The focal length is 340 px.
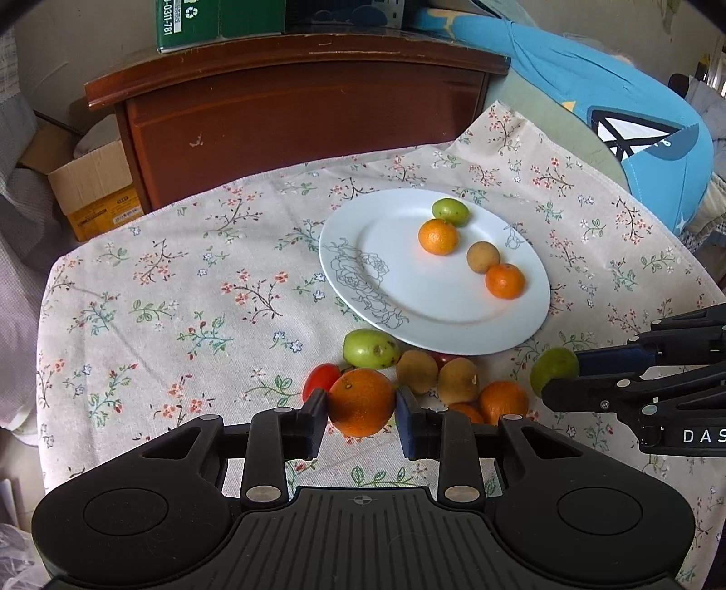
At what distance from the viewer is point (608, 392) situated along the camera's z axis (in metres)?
0.127

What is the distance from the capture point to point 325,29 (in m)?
0.284

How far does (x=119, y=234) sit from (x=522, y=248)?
0.408 m

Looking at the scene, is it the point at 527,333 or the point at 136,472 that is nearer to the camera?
the point at 136,472

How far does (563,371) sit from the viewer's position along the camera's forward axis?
0.162 metres

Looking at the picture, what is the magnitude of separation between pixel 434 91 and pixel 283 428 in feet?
1.386

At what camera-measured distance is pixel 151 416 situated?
0.184m

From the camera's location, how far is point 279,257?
0.915 ft

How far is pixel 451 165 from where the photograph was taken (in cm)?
40.6

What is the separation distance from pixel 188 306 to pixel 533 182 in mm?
426

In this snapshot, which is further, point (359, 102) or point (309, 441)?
point (359, 102)

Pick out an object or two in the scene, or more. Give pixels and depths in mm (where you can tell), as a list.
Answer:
- green carton (217, 20)
- orange (361, 402): 141 mm
- green fruit (370, 349): 209 mm
- cherry tomato (319, 378): 201 mm
- wooden cabinet (296, 121): 313 mm
- white plate (357, 272): 262 mm

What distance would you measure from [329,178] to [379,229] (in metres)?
0.095

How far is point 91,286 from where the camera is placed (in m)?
0.238

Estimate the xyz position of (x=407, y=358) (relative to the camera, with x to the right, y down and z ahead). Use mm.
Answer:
(27, 28, 212)

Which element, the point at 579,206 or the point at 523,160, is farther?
the point at 523,160

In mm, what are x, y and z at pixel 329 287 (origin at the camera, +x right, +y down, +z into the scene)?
(-27, -20, 265)

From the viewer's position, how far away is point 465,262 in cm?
29.5
